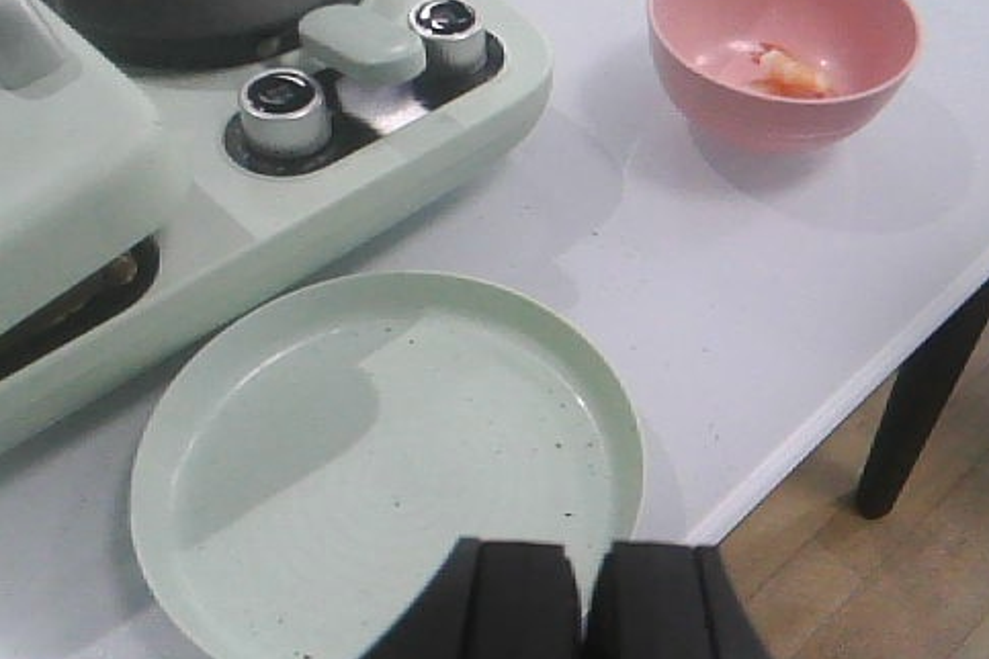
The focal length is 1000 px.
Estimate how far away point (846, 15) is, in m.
0.53
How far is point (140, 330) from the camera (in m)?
0.36
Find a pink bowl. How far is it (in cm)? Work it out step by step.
Location: (732, 1)
Opposite edges: (652, 46), (918, 46)
Size in the image = 918 - 652 = 266 px
Real size ≈ 13.3 cm
Distance = focal length × real size / size in the image = 1000 × 13.3 / 266 = 50.0 cm
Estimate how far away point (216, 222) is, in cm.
38.3
